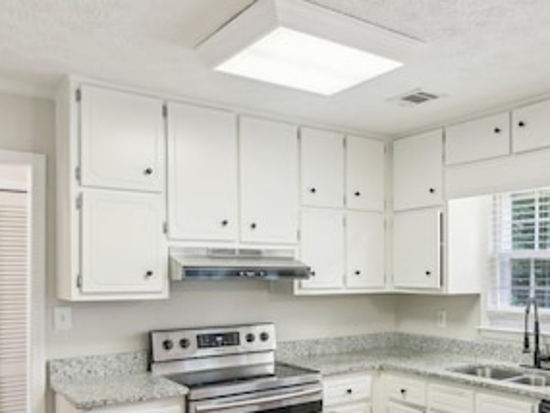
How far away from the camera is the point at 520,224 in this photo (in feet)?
11.8

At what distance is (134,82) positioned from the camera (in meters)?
3.29

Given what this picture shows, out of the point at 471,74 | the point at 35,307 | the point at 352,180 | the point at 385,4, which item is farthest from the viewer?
the point at 352,180

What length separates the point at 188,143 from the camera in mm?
3502

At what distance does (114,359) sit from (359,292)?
155 cm

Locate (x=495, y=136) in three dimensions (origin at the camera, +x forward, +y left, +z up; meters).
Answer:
(3.33, -1.27, 0.42)

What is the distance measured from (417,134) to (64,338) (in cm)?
243

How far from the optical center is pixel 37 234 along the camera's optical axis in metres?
3.41

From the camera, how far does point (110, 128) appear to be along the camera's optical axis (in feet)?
10.9

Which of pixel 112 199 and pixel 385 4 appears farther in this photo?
pixel 112 199

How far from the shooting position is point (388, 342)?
171 inches

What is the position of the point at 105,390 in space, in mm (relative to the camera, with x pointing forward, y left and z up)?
(3034, 790, -897)

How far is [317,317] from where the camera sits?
4.12m

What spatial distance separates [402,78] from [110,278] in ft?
5.82

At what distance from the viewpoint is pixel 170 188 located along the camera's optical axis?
343cm

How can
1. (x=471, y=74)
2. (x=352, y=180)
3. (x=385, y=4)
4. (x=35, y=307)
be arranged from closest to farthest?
1. (x=385, y=4)
2. (x=471, y=74)
3. (x=35, y=307)
4. (x=352, y=180)

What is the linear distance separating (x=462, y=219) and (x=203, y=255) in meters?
1.61

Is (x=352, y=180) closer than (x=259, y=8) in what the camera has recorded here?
No

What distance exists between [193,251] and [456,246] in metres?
1.60

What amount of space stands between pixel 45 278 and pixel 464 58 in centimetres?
237

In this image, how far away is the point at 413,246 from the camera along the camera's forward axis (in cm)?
389

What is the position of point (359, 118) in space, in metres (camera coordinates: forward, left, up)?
(3.78, -0.55, 0.54)

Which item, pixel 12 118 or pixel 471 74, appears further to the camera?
pixel 12 118
